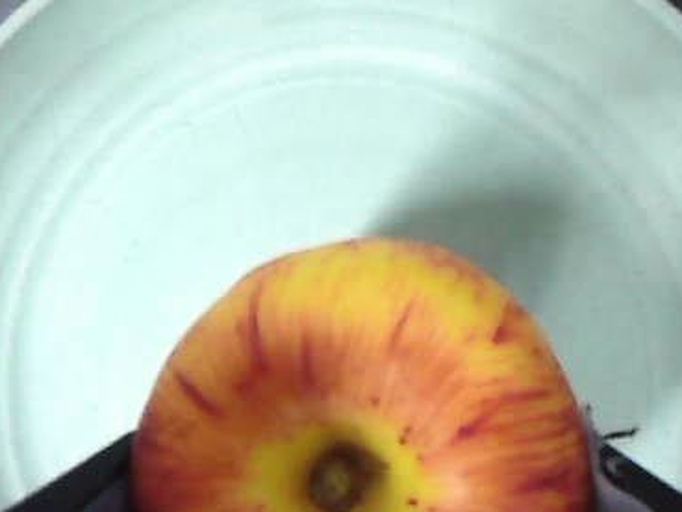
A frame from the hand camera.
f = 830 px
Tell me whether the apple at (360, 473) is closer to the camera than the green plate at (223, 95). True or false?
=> True
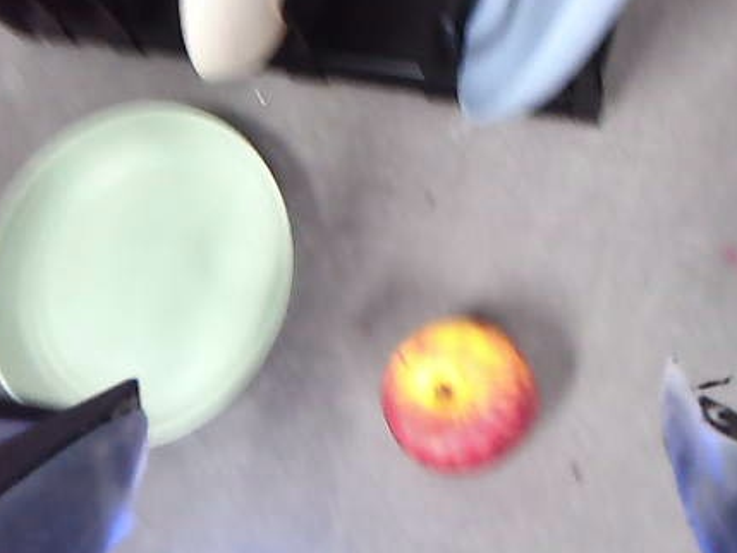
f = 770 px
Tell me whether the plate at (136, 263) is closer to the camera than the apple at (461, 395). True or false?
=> False
